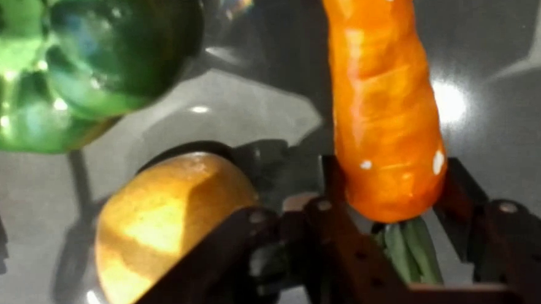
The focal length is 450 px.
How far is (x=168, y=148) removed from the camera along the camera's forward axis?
20.5 cm

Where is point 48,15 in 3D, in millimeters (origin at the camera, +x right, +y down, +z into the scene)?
(-50, -31, 106)

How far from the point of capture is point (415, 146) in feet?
0.474

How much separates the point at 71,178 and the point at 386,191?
0.140m

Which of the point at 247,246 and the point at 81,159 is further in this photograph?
the point at 81,159

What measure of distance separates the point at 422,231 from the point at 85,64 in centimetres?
12.4

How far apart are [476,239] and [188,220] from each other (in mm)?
94

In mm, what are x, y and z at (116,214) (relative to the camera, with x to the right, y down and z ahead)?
(-54, 22, 166)

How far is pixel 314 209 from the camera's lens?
12.4 centimetres

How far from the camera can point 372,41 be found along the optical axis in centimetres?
13.4

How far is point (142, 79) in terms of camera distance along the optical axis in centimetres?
11.3

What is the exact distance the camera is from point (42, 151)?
0.128 m

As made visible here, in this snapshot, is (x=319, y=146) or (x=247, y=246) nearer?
(x=247, y=246)

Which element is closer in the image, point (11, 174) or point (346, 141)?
point (346, 141)

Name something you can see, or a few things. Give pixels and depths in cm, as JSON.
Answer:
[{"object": "carrot", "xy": [386, 86], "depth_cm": 13.8}]

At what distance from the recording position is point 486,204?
0.127 meters

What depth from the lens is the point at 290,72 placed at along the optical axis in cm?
19.4

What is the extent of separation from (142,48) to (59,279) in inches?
6.46
